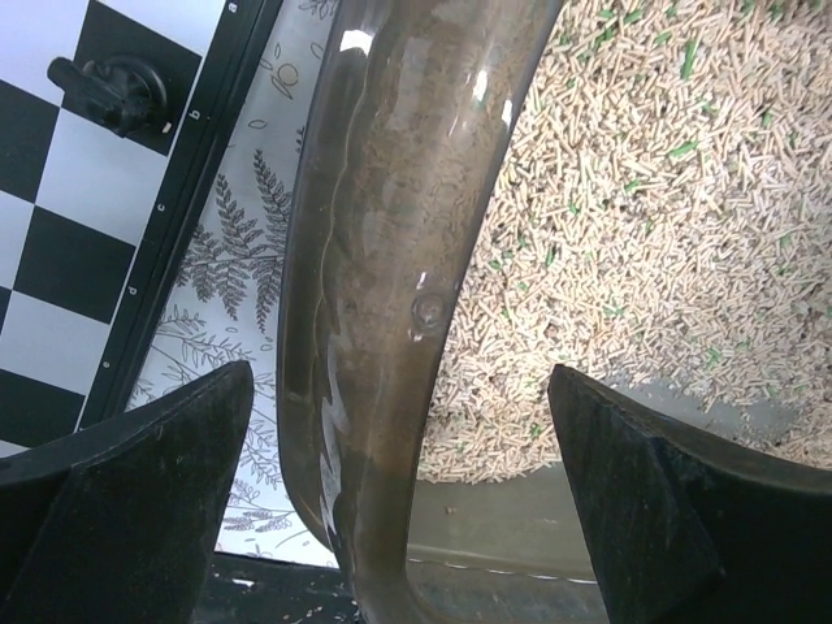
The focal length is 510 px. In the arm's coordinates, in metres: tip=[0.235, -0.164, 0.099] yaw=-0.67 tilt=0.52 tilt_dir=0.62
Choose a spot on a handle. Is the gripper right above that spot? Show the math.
Handle: at (377, 272)
Going straight down, the gripper lands at: (401, 378)
Gap right in the image ≈ -0.009 m
Gap up in the image ≈ 0.042 m
Image right, in the arm's axes = (cos(yaw), sin(yaw)) = (cos(-0.67), sin(-0.67)) = (0.784, -0.621)
Image up, in the arm's axes = (-sin(yaw), cos(yaw)) = (0.621, 0.784)
Move = gap right × image right + gap up × image up = -0.009 × (0.784, -0.621) + 0.042 × (0.621, 0.784) = (0.019, 0.039) m
Target = tip + move = (0.235, -0.164) + (0.019, 0.039) = (0.254, -0.125) m
Distance to move = √(0.019² + 0.039²) = 0.043 m
Lined up (within 0.02 m)? 0.043 ≥ 0.02, so no
